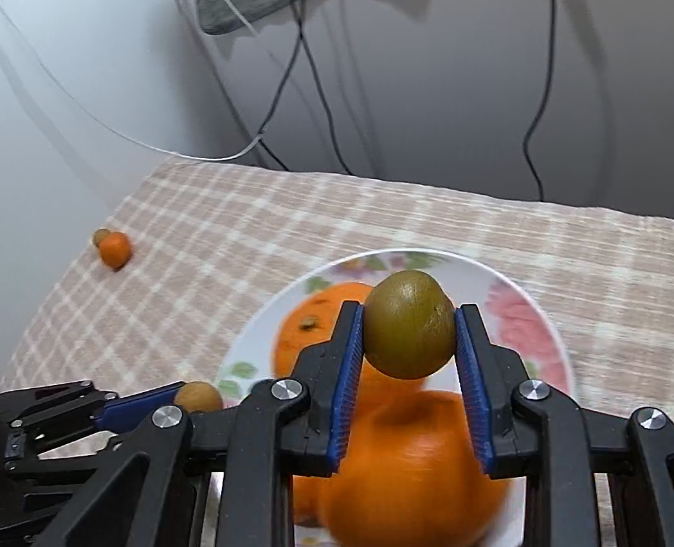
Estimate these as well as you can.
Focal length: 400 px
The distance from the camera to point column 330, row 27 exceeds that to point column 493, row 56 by 71 millimeters.
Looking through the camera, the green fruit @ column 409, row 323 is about 110 millimeters away.
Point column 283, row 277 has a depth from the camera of 286 millimeters.
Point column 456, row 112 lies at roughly 380 millimeters from the camera.
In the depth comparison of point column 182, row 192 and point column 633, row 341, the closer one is point column 633, row 341.
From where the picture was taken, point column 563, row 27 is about 240 millimeters away.
